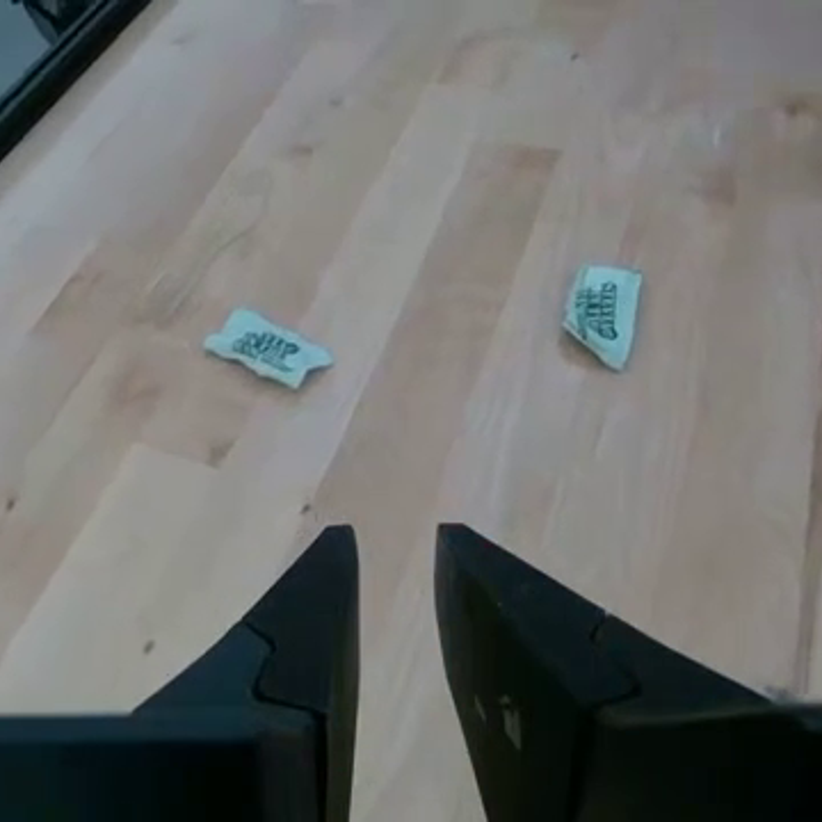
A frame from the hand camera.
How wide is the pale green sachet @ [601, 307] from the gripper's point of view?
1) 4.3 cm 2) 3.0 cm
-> 2)
